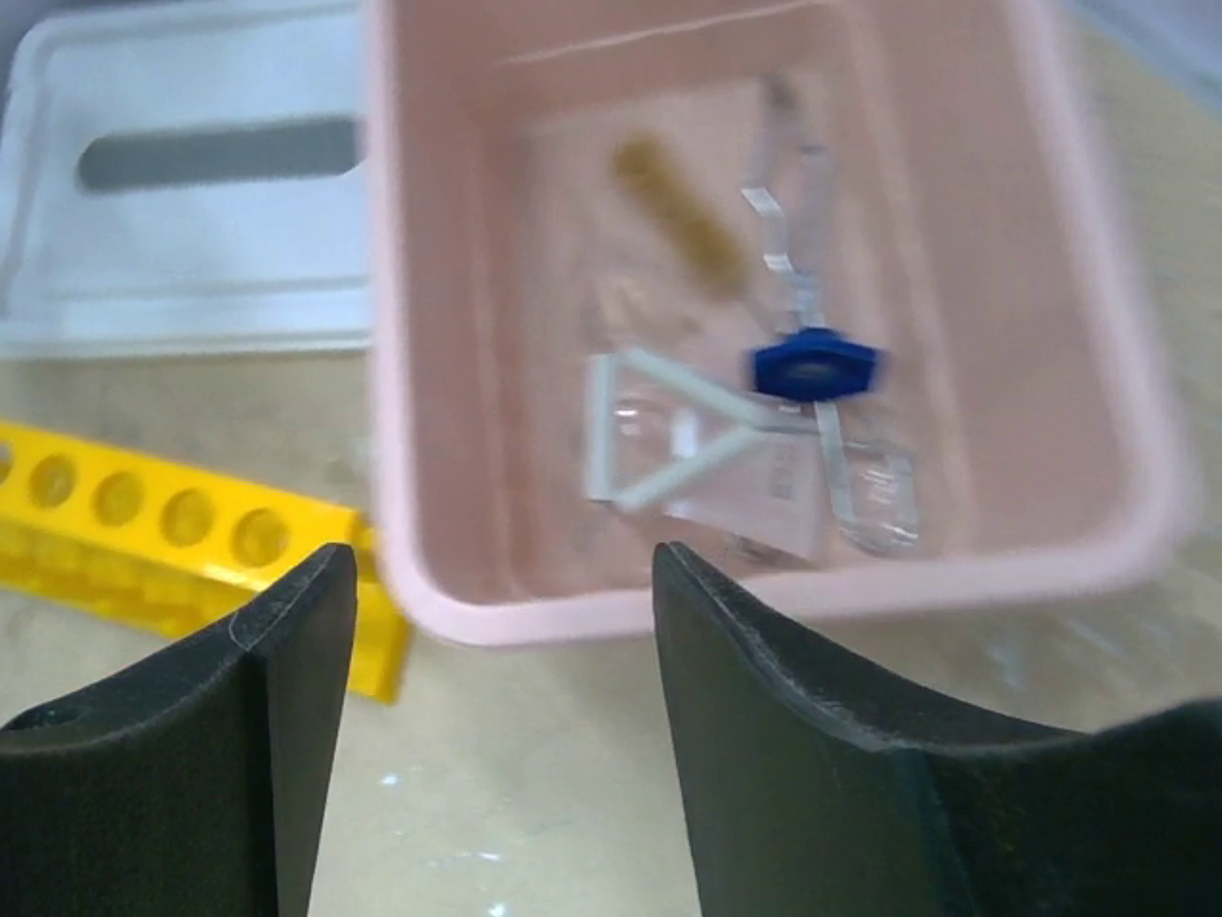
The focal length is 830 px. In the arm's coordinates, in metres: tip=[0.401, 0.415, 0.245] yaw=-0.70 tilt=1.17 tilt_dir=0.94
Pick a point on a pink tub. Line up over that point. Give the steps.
Pink tub: pixel (1028, 386)
Spot straight below the gripper: (559, 608)
Gap right in the picture ≈ 0.157 m
Gap up in the picture ≈ 0.079 m
Picture right, in the arm's axes = (cos(yaw), sin(yaw)) = (cos(-0.70), sin(-0.70)) = (0.765, -0.644)
Picture up, in the arm's axes = (-sin(yaw), cos(yaw)) = (0.644, 0.765)
Move = gap right × picture right + gap up × picture up = 0.157 × (0.765, -0.644) + 0.079 × (0.644, 0.765) = (0.171, -0.041) m
Goal = tip + move = (0.401, 0.415) + (0.171, -0.041) = (0.572, 0.374) m
Length of the move = √(0.171² + (-0.041)²) = 0.176 m
Lined up to begin with (within 0.02 m)? 0.176 ≥ 0.02, so no
